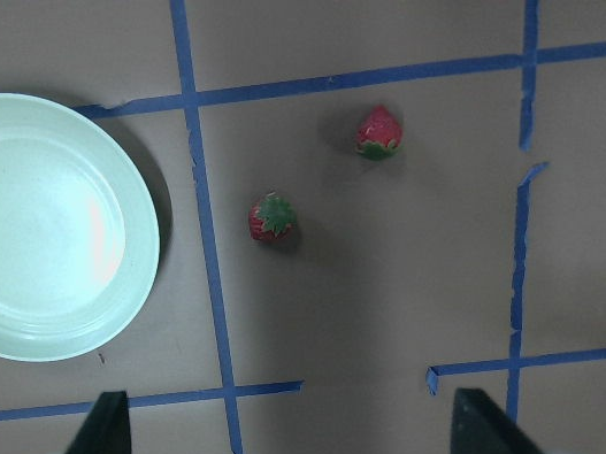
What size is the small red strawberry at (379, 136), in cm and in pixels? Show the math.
Real span ≈ 3.2 cm
Edge pixels: (363, 157), (394, 118)
Span in pixels = sqrt((394 - 363)^2 + (157 - 118)^2) = 50 px
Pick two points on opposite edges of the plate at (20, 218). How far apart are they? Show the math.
Real span ≈ 19.6 cm
Edge pixels: (21, 94), (21, 359)
Span in pixels = 359 - 94 = 265 px
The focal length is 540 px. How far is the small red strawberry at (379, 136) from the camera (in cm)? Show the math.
Distance = focal length * real span / span in pixels = 540 * 3.2 / 50 = 34.6 cm
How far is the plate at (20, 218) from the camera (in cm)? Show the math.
Distance = focal length * real span / span in pixels = 540 * 19.6 / 265 = 39.9 cm
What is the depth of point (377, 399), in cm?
45.5
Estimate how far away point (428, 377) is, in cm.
44.7
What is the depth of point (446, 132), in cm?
38.6
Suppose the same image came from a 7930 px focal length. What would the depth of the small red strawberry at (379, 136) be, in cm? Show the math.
Distance = focal length * real span / span in pixels = 7930 * 3.2 / 50 = 507.5 cm
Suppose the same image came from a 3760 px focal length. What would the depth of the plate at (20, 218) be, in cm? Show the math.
Distance = focal length * real span / span in pixels = 3760 * 19.6 / 265 = 278.1 cm
